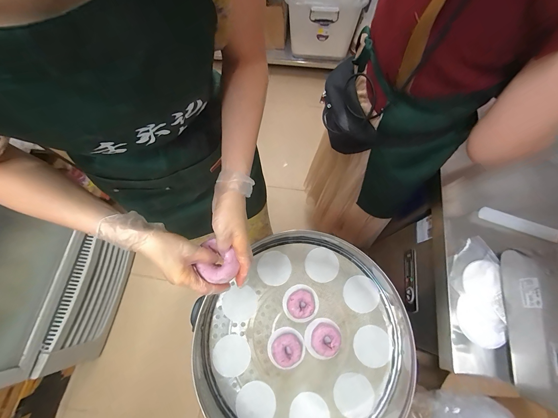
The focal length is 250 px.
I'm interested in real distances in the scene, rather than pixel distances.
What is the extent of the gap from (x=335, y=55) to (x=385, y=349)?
156.0 cm

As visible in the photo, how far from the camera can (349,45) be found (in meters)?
1.483

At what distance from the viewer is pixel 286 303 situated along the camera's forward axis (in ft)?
2.171

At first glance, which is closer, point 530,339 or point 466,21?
point 466,21

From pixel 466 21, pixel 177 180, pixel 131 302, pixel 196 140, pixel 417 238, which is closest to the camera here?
pixel 466 21

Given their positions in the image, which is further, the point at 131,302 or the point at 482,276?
the point at 131,302

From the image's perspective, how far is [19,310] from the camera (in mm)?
839

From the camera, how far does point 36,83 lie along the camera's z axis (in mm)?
201

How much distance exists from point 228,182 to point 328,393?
1.927 ft

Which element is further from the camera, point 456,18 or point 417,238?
point 417,238

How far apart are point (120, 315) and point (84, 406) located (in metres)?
0.411

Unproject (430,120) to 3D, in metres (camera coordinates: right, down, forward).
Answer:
(0.284, -0.164, 0.463)

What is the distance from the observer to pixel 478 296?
495mm

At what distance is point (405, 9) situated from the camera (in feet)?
1.305

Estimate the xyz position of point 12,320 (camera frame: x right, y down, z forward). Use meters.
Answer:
(-0.876, 0.366, 0.815)

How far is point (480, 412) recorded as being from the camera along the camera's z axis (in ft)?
2.022

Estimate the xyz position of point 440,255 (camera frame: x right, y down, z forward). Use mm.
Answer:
(359, 103, 549)

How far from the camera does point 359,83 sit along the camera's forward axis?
1.871ft

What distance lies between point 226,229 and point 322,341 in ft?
1.436

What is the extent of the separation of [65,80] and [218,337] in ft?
2.086

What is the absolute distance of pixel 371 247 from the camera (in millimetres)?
863

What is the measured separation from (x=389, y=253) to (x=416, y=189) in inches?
9.87

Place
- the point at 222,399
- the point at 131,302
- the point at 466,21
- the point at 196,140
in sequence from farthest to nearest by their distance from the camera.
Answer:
1. the point at 131,302
2. the point at 222,399
3. the point at 196,140
4. the point at 466,21
